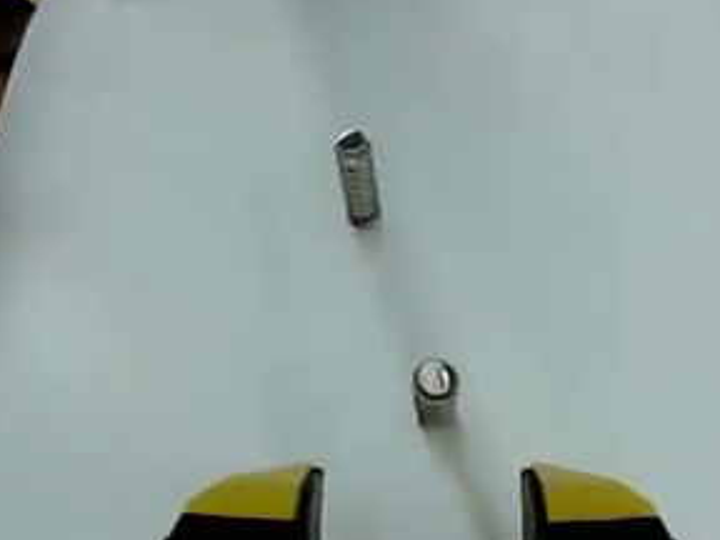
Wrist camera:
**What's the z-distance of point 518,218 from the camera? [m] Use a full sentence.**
The depth of point 518,218 is 0.258m.

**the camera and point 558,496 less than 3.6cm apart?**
Nope.

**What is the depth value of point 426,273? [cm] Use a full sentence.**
The depth of point 426,273 is 24.9cm.

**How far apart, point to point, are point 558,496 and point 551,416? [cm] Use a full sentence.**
The estimated distance from point 551,416 to point 558,496 is 13.5cm.

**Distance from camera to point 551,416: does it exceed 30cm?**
Nope.

